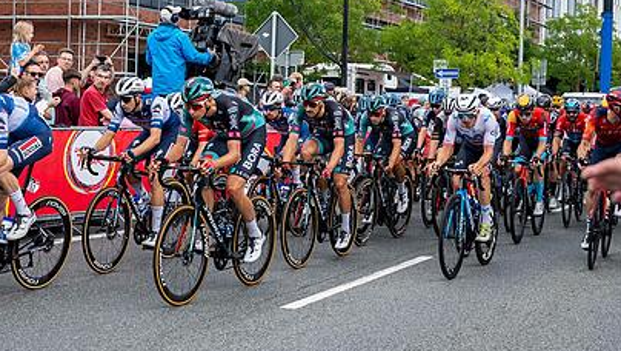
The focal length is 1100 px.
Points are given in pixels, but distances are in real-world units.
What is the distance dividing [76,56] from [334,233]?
3256 cm

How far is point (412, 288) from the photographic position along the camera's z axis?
1013cm

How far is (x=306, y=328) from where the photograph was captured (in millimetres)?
8092

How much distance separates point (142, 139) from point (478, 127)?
3811 mm

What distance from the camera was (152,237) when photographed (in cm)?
1087

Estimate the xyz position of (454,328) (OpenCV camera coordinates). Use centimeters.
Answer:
(107, 114, 821)

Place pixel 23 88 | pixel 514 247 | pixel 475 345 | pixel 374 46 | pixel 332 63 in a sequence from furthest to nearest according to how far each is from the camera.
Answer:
1. pixel 374 46
2. pixel 332 63
3. pixel 514 247
4. pixel 23 88
5. pixel 475 345

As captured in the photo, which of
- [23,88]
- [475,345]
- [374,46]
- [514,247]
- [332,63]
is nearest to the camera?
[475,345]

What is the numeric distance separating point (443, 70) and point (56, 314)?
28.5m

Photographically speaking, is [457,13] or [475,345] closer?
[475,345]

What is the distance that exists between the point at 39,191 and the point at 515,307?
6185mm

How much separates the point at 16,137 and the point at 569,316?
4896 mm

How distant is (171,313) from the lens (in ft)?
28.3

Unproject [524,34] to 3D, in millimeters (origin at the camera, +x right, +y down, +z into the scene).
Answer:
(13661, -8958, 69849)

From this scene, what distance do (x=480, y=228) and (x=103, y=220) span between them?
3.94 metres

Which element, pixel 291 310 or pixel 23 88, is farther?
pixel 23 88

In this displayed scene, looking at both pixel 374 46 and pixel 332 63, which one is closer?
pixel 332 63

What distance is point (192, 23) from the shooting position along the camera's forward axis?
1982cm

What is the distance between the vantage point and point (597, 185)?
193 centimetres

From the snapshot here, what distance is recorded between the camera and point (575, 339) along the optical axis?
7937 millimetres

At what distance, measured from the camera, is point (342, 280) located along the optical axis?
1051 centimetres

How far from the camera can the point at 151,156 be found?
11.5 metres

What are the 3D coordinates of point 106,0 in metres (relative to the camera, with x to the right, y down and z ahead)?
(-7.87, -6.75, 42.72)
